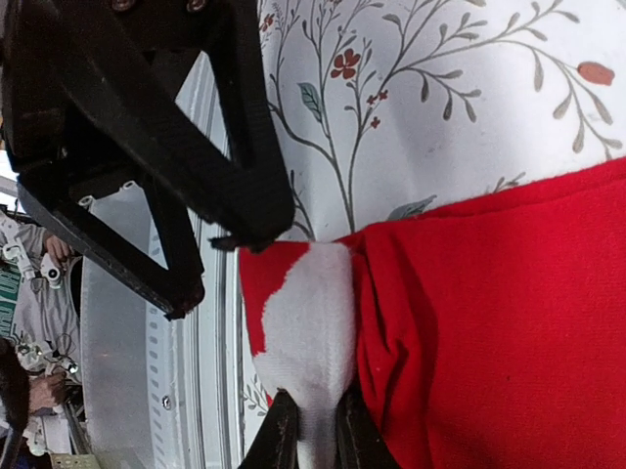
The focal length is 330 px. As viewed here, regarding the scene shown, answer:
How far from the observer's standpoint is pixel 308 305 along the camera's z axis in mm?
84

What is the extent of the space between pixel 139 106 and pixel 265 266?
5.2cm

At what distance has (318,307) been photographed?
84mm

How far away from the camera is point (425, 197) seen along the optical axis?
0.315 feet

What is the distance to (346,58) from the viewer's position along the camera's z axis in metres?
0.127

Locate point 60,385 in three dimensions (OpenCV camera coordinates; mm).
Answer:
(-659, 396, 625)

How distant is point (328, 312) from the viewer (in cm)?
8.4

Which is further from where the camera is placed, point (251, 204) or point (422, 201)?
point (422, 201)

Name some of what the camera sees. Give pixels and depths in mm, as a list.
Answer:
- whitish cuff (308,323): 84 mm

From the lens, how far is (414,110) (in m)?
0.102

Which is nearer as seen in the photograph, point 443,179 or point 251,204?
point 251,204

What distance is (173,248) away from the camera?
0.107 m

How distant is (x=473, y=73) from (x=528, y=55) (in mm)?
19

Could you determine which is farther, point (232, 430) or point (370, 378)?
point (232, 430)

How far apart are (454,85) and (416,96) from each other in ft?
0.046

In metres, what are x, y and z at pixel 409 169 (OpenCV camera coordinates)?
(0.030, -0.020, 0.101)

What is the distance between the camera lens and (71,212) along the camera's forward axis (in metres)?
0.088

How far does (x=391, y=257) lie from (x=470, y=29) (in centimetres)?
8.1
